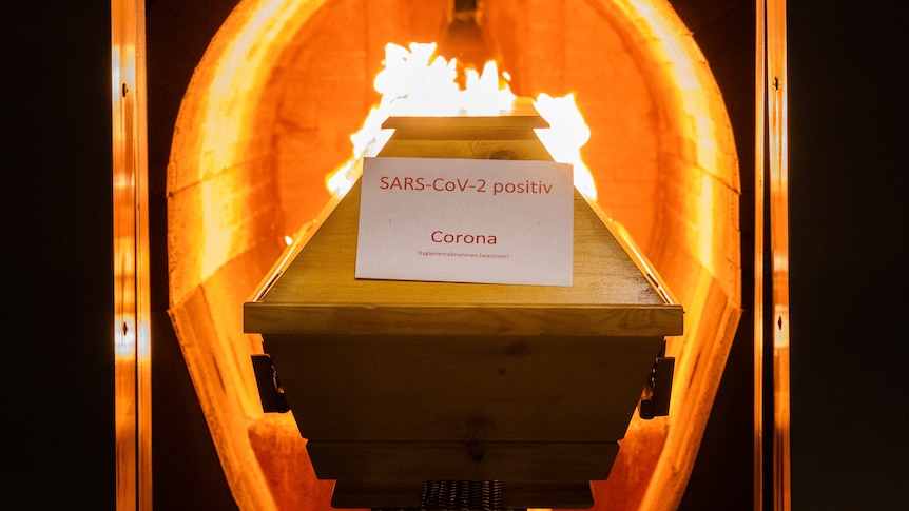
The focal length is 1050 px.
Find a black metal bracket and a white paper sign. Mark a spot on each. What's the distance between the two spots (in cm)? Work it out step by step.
Black metal bracket: pixel (658, 388), depth ≈ 152.9 cm
White paper sign: pixel (467, 220), depth ≈ 150.9 cm
Offset in the image plane ≈ 37.1 cm
Depth offset = 152.9 − 150.9 = 2.0 cm
Distance = √(offset in the image plane² + depth offset²) = √(37.1² + 2.0²) = 37.2 cm
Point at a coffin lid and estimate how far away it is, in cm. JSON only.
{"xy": [456, 305], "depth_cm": 145.0}
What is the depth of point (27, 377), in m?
1.704
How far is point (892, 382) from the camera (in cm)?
174.2
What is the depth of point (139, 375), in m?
1.763
